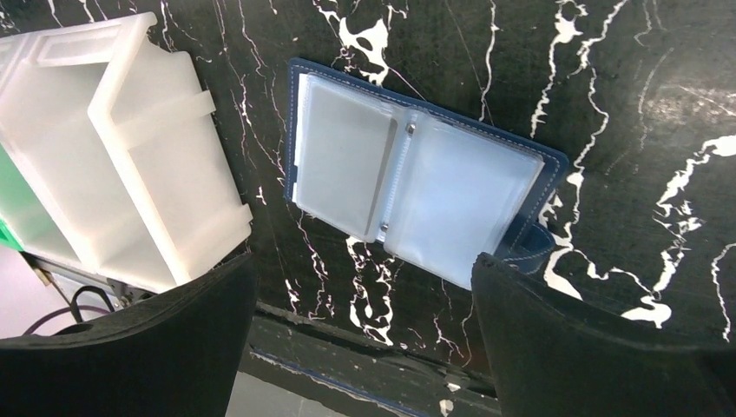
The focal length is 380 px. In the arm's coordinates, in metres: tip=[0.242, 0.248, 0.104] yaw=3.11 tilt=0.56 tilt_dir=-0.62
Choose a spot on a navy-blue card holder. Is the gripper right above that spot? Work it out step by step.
Navy-blue card holder: pixel (417, 187)
Spot straight below the gripper: (428, 177)
Error right in the image ≈ -0.006 m
Error up in the image ≈ -0.008 m
Image right, in the arm's axes = (cos(yaw), sin(yaw)) = (cos(3.11), sin(3.11)) = (-1.000, 0.032)
Image up, in the arm's axes = (-sin(yaw), cos(yaw)) = (-0.032, -1.000)
Move = error right * image right + error up * image up = -0.006 * (-1.000, 0.032) + (-0.008) * (-0.032, -1.000) = (0.006, 0.008) m
Target = tip + move = (0.242, 0.248) + (0.006, 0.008) = (0.248, 0.256) m
Length of the move = sqrt(0.006^2 + 0.008^2) = 0.010 m
Lined up (within 0.02 m)? 0.010 < 0.02, so yes
